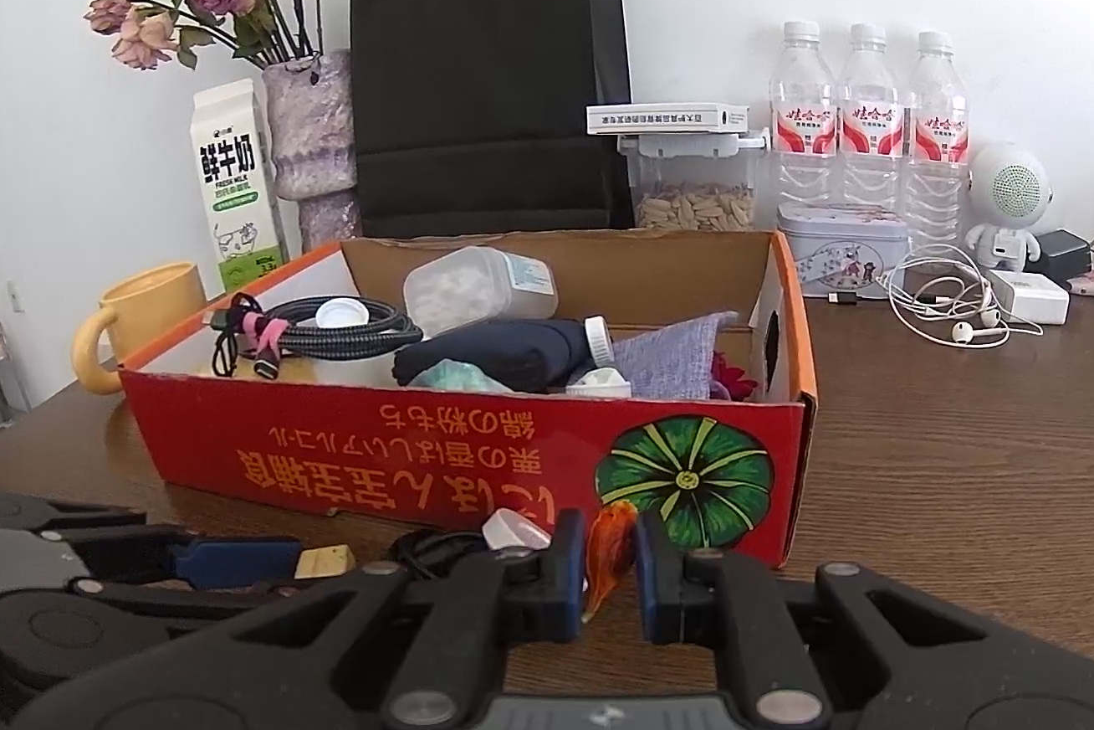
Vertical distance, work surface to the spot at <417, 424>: 5.8 centimeters
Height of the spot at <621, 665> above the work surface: 0.0 centimeters
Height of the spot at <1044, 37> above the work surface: 24.6 centimeters
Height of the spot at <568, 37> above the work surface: 21.1 centimeters
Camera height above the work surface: 16.5 centimeters
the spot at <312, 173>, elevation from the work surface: 11.8 centimeters
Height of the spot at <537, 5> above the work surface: 24.3 centimeters
